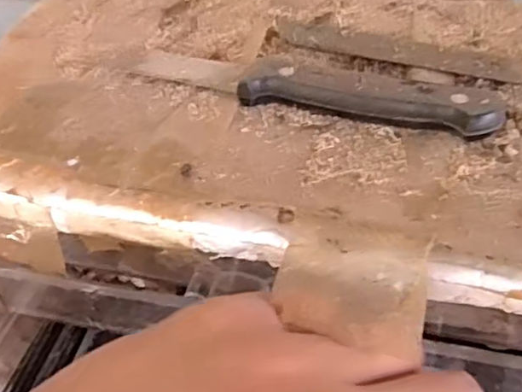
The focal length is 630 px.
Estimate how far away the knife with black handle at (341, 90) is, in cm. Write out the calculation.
Endpoints: (133, 62), (508, 118)
Actual span ≈ 13.5 cm
Span in the image = √((508 - 133)² + (118 - 62)²) = 379 px
Depth = focal length · actual span / span in the image = 630 · 13.5 / 379 = 22.4 cm
